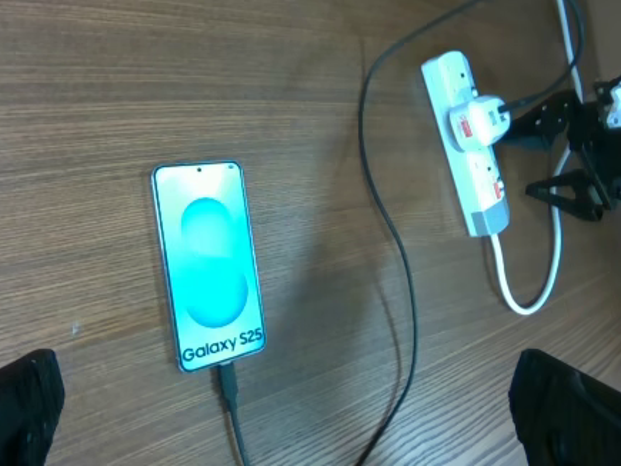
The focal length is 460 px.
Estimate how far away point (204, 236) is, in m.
0.34
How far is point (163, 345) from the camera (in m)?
0.32
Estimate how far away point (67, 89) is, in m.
0.30
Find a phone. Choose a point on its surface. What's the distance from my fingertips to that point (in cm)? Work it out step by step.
Where the fingertips would meet: at (286, 373), depth ≈ 9.5 cm
Phone: at (199, 189), depth ≈ 33.5 cm
Ahead = object depth - fingertip depth = 33.5 - 9.5 = 24.0 cm
Right of the fingertips ≈ -6.5 cm
Down from the fingertips ≈ -4.9 cm
Total distance = √(ahead² + right² + down²) = √(24.0² + (-6.5)² + (-4.9)²) = 25.3 cm
